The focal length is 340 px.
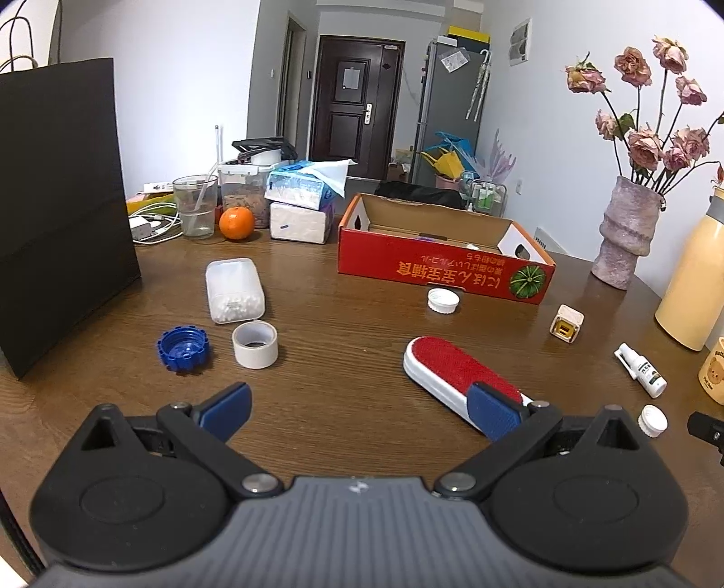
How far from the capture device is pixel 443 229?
0.667m

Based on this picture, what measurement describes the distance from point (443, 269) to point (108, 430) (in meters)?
0.451

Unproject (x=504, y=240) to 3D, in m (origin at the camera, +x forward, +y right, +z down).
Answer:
(0.649, 0.297, -0.126)

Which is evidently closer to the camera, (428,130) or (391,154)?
(428,130)

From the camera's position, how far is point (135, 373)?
27.7 cm

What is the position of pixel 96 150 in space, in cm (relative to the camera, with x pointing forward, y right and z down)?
(28.8, -32.5, -18.6)

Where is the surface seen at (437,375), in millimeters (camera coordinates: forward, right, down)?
(293, 69, 66)

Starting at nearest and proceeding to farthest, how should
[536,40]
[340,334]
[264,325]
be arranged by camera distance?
1. [264,325]
2. [340,334]
3. [536,40]

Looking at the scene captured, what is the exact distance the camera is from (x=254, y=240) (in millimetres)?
575

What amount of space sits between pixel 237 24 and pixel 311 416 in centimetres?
303.1

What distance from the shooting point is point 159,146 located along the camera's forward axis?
8.085 ft

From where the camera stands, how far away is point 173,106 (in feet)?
7.474

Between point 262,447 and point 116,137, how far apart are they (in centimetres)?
41.4

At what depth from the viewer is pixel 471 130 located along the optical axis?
2729mm

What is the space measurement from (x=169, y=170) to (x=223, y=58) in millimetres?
1131

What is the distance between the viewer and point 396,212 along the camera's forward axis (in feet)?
2.169

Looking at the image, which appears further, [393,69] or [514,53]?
[393,69]

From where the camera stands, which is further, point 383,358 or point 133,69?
point 133,69

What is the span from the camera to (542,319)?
1.481 ft

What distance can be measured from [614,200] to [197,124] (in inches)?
116.82

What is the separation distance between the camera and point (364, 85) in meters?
4.016

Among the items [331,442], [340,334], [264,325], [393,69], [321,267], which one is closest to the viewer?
[331,442]

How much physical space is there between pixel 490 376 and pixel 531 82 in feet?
6.983
